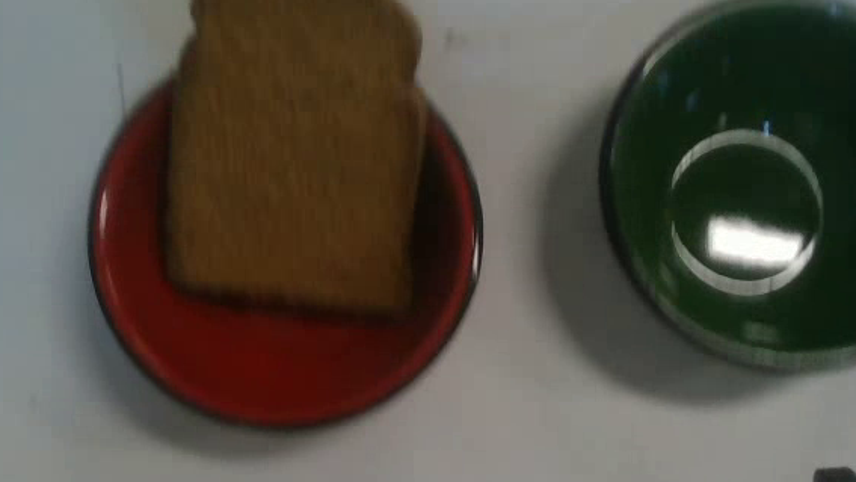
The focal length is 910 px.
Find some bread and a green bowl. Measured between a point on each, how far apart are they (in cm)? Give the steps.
Bread: pixel (302, 111), depth: about 37.6 cm
Green bowl: pixel (761, 163), depth: about 41.6 cm
Offset in the image plane: about 20.2 cm
Depth offset = 41.6 - 37.6 = 4.0 cm
Total distance = sqrt(offset in the image plane^2 + depth offset^2) = sqrt(20.2^2 + 4.0^2) = 20.6 cm
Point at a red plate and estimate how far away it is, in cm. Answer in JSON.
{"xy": [261, 367], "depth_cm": 39.2}
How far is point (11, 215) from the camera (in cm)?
40.8
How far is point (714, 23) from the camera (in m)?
0.37
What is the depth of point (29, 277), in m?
0.41
